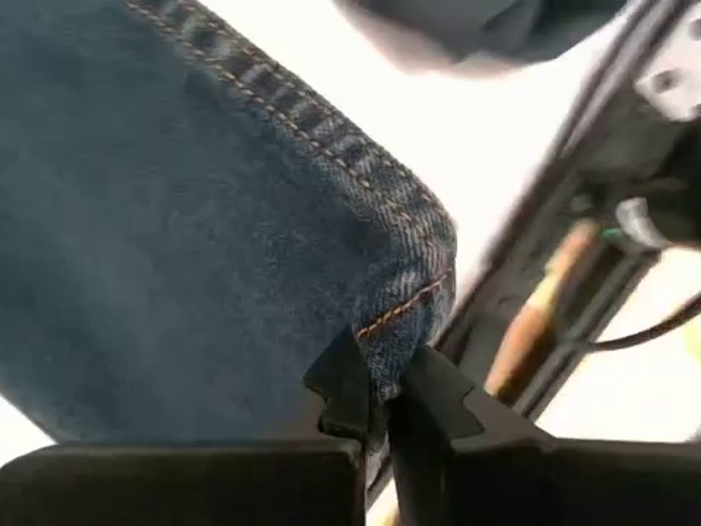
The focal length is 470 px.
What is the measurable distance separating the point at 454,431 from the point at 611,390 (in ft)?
0.95

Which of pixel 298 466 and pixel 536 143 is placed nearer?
pixel 298 466

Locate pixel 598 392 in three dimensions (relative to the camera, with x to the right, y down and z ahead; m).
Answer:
(0.153, 0.080, 0.299)

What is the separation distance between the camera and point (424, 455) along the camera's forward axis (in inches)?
2.68

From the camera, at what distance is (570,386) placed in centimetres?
29.2

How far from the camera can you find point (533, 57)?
0.769 feet

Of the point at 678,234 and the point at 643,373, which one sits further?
the point at 643,373

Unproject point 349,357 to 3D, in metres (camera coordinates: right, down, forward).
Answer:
(0.000, 0.017, 0.085)

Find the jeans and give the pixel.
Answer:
(409,310)

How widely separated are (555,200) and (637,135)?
52 millimetres

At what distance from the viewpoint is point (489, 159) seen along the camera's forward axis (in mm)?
264

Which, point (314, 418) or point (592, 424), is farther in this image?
point (592, 424)

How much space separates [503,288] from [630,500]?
23.3 centimetres

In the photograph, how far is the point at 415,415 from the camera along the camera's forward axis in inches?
2.80

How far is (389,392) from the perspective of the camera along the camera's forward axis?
83 millimetres

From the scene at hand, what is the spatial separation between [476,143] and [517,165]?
27 millimetres

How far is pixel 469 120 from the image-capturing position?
25.9cm

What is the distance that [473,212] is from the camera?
26.8 centimetres
